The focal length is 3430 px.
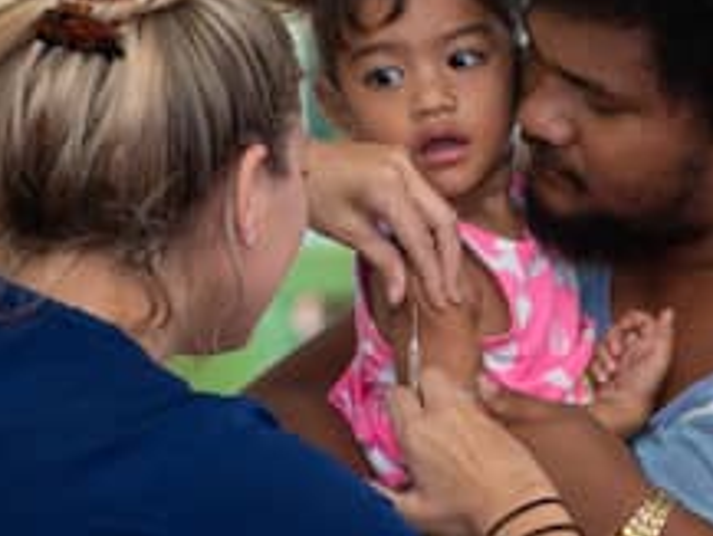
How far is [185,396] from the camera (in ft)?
6.35

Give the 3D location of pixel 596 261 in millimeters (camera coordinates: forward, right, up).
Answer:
(2406, 168, 5)

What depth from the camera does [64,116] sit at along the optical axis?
6.66ft

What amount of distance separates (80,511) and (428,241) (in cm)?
57

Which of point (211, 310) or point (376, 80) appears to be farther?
point (376, 80)

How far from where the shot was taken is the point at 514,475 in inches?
82.6

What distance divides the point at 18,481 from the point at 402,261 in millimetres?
572

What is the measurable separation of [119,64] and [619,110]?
1.28 feet

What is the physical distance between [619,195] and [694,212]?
0.17 ft

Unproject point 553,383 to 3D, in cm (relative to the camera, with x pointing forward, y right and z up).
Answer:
(243, 14, -8)

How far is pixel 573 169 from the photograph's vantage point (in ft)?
7.55

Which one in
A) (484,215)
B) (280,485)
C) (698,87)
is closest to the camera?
(280,485)

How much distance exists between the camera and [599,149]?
2.28 meters

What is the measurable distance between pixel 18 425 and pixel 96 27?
0.26 meters

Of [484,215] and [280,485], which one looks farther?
[484,215]

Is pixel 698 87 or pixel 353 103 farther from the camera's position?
pixel 353 103

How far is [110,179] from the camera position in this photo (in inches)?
80.4

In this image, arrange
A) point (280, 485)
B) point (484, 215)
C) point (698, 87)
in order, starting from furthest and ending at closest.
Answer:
point (484, 215)
point (698, 87)
point (280, 485)

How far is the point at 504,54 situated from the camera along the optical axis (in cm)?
268

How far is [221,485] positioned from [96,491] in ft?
0.23

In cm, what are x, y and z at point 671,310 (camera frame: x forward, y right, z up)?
(235, 22, -3)

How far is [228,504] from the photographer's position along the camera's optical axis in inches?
74.4

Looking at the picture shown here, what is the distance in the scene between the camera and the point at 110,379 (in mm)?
1939
